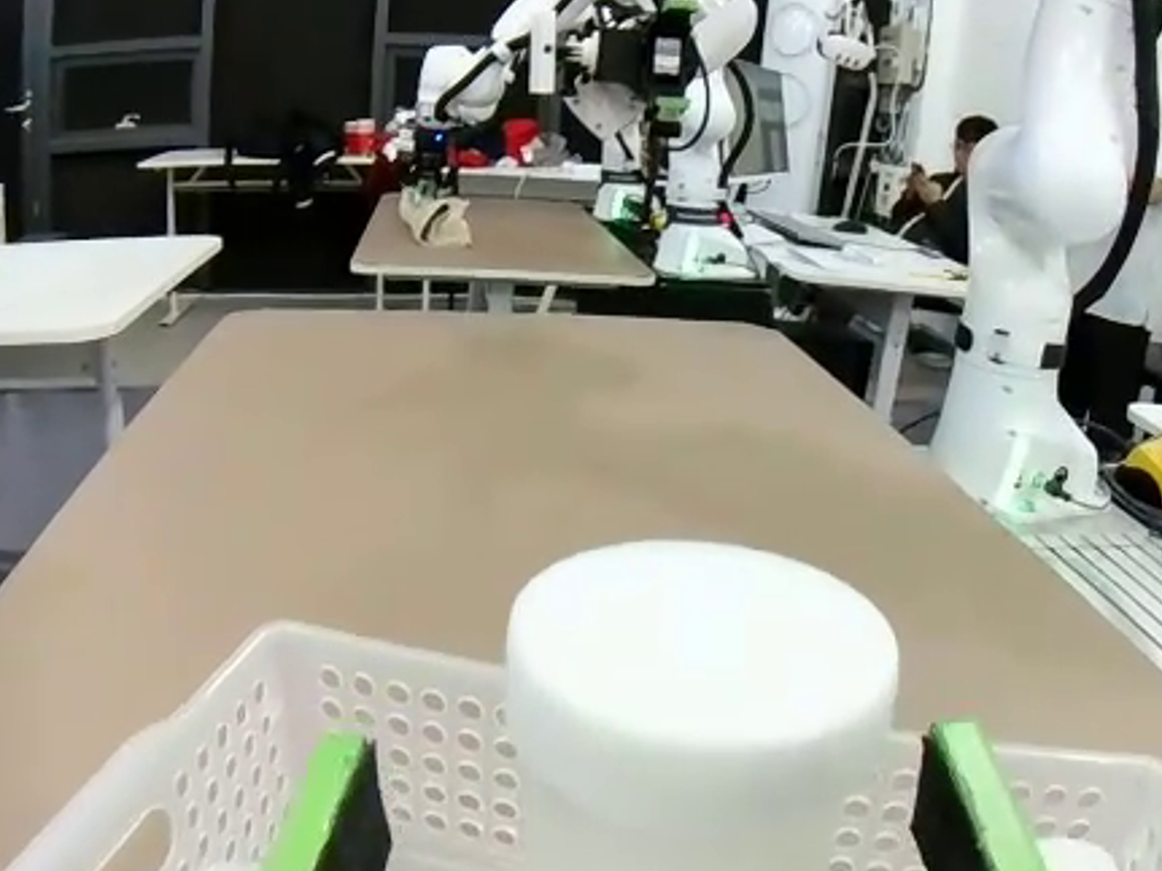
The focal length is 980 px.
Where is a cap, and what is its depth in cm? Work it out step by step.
Position in the image: (696, 686)
Edges: (510, 686), (896, 686)
Size in pixels = 896 - 510 = 386 px
Real size ~ 4.9 cm
Depth = focal length * real size / size in pixels = 980 * 4.9 / 386 = 12.4 cm
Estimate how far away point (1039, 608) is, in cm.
51.1
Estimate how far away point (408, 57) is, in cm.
429.5
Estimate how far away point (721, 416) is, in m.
0.764
